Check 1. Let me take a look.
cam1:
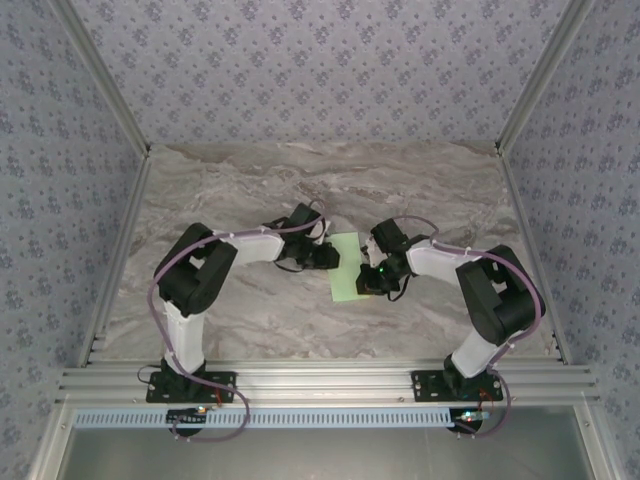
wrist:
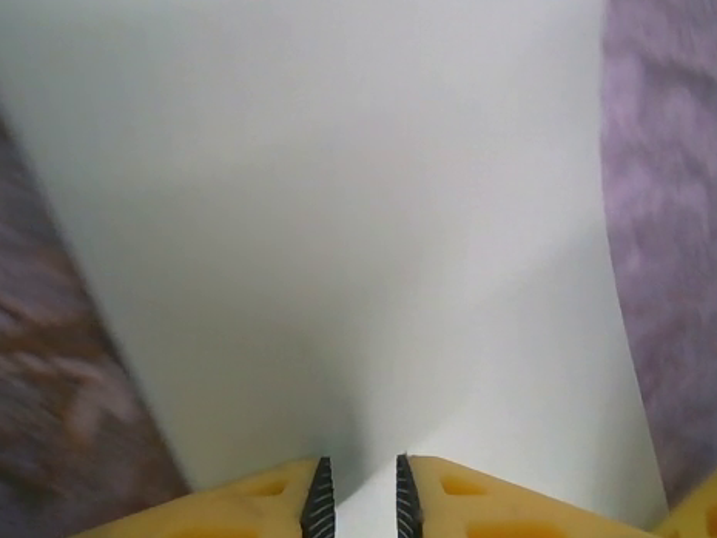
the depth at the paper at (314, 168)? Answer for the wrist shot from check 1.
Looks like 8.7 centimeters.
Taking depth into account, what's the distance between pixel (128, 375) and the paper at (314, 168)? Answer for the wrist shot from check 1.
Around 3.8 centimeters, point to point.
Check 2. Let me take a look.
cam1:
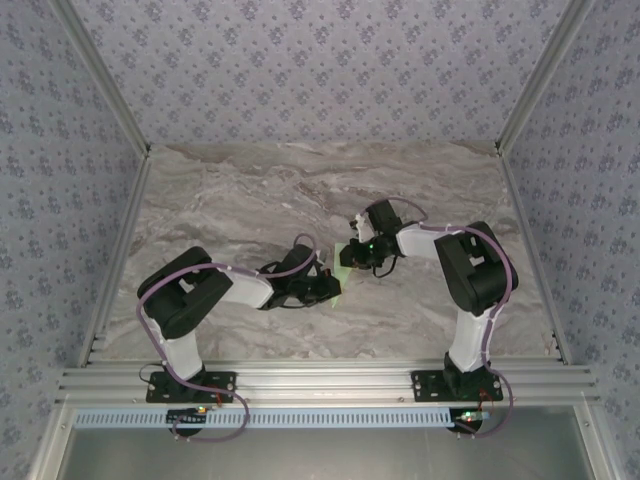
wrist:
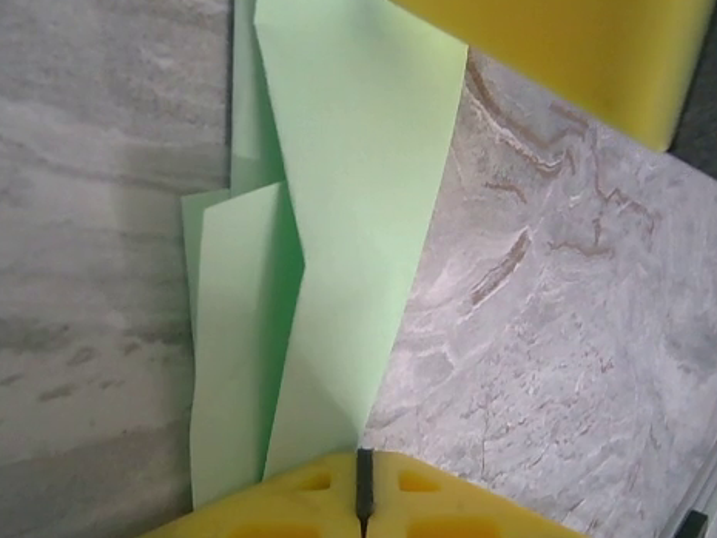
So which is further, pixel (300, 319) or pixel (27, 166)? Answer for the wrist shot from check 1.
Pixel (300, 319) is further away.
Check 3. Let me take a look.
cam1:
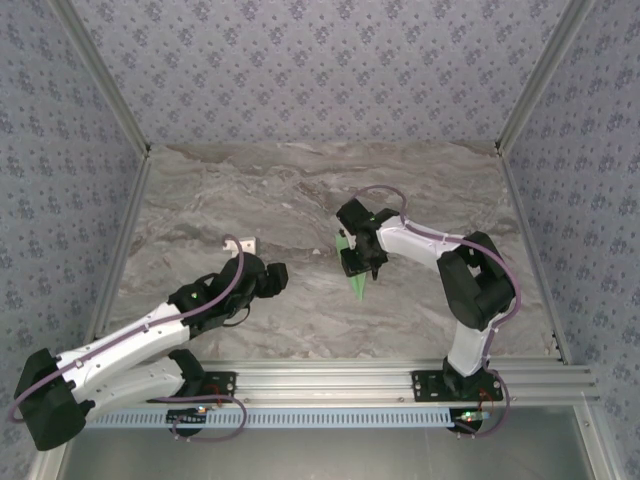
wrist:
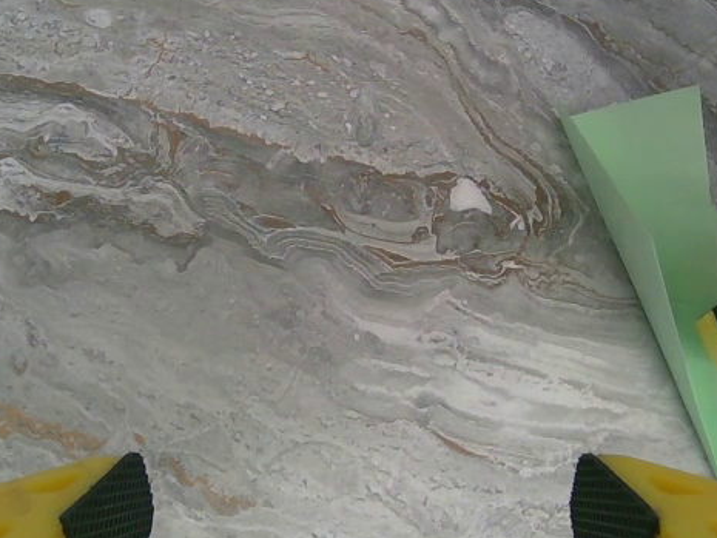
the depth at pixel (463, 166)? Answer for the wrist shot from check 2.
That's 10.6 centimeters.
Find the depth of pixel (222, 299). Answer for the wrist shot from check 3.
It's about 23.1 centimeters away.
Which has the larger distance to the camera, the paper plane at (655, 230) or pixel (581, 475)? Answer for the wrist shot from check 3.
I think the paper plane at (655, 230).
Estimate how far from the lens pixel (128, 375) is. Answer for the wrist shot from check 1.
Pixel (128, 375) sits about 7.6 centimeters away.
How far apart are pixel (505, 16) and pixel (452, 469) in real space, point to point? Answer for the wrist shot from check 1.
I'd say 7.5 centimeters.
